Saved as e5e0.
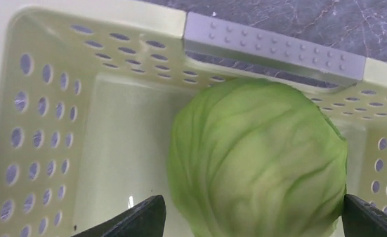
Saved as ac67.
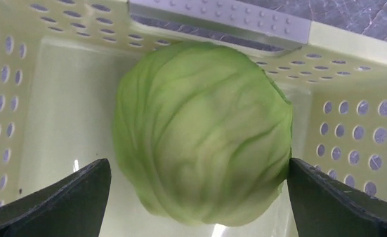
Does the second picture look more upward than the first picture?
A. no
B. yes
A
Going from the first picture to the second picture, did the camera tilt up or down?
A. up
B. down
B
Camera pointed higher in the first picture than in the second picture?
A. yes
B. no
A
